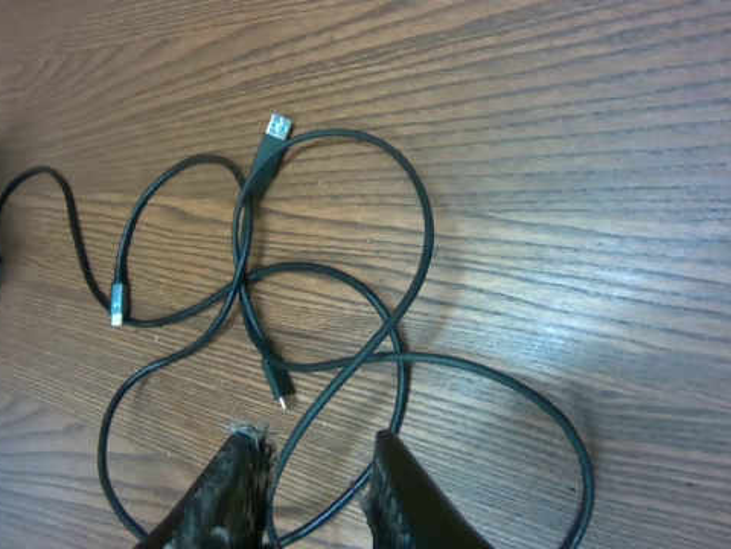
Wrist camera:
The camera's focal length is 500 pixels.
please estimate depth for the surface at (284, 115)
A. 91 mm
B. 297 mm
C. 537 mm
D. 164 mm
B
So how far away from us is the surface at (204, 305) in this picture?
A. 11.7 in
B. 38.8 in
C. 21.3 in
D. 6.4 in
A
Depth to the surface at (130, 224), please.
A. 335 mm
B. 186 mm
A
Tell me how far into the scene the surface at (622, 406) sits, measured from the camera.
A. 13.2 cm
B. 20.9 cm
B
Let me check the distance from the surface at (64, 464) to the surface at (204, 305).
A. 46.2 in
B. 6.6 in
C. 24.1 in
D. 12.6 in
B
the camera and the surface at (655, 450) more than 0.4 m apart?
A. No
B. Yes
A
